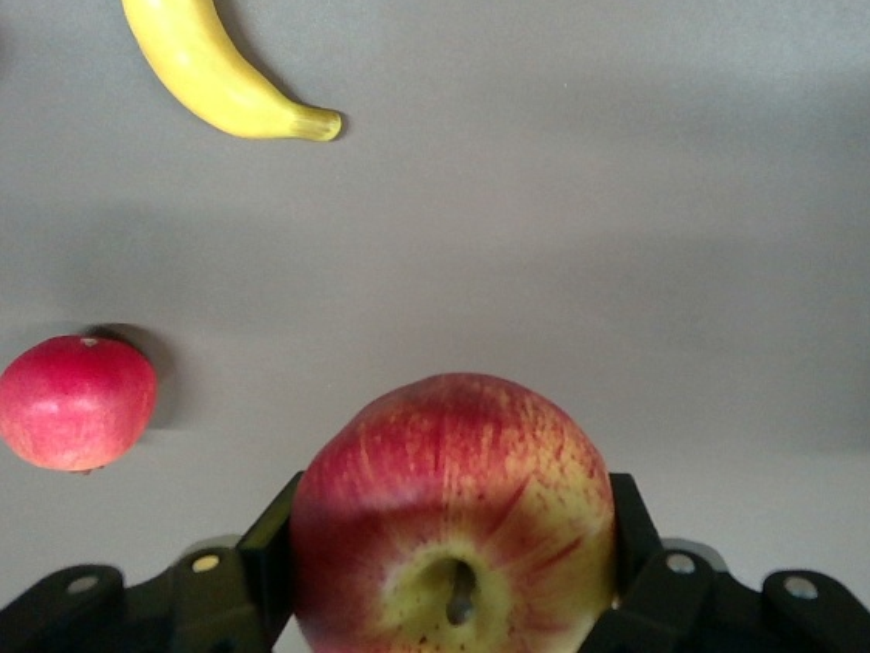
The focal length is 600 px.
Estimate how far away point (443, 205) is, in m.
0.358
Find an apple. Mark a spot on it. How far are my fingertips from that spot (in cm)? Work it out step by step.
Where the fingertips would meet: pixel (462, 515), depth ≈ 16.4 cm
Apple: pixel (452, 522), depth ≈ 11.6 cm
Ahead = object depth − fingertip depth = 11.6 − 16.4 = -4.8 cm
Right of the fingertips ≈ 0.1 cm
Down from the fingertips ≈ -1.7 cm
Distance = √(ahead² + right² + down²) = √((-4.8)² + 0.1² + (-1.7)²) = 5.1 cm
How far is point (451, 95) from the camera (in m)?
0.336
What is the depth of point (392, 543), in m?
0.117
